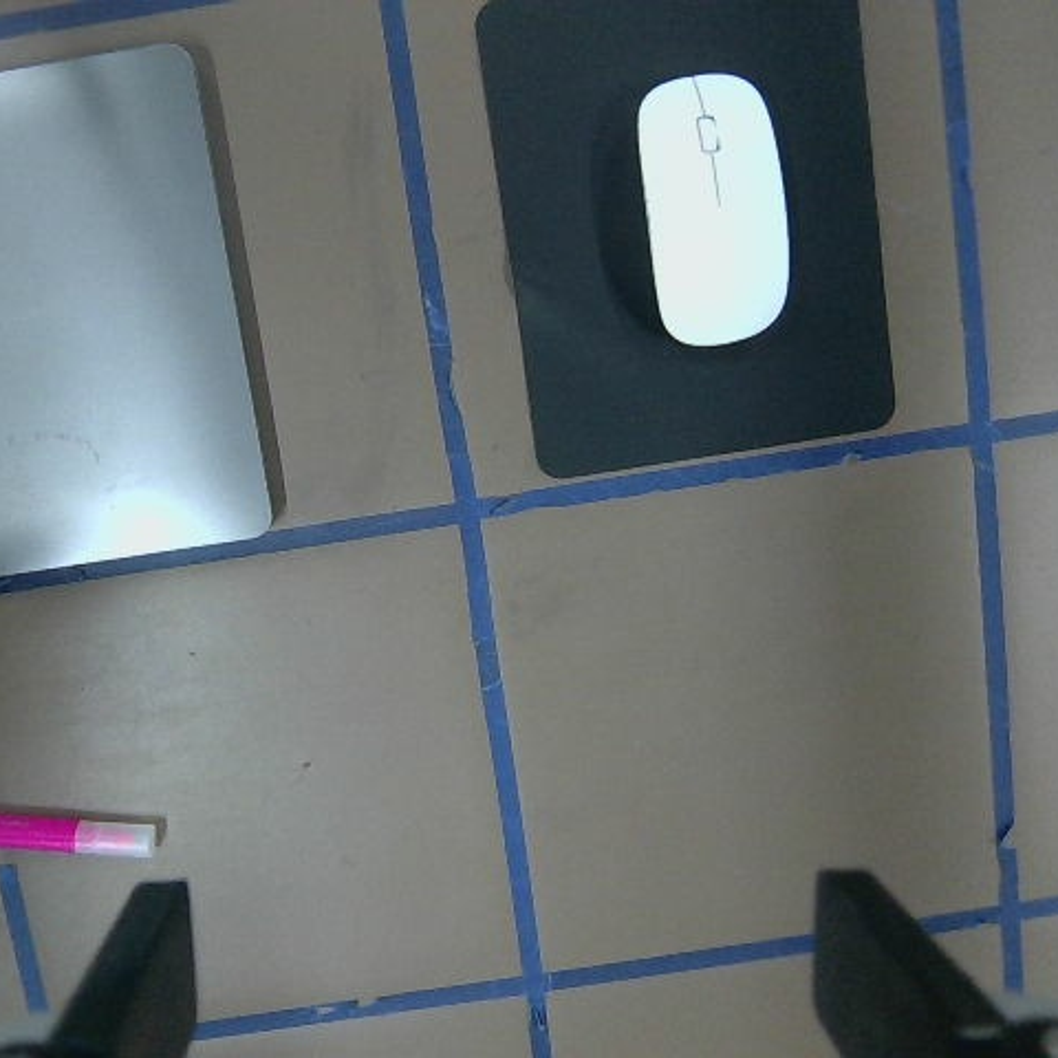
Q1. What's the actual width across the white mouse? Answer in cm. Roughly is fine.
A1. 6

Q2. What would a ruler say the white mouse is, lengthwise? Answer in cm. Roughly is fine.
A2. 11

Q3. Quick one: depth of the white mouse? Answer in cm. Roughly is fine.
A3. 42

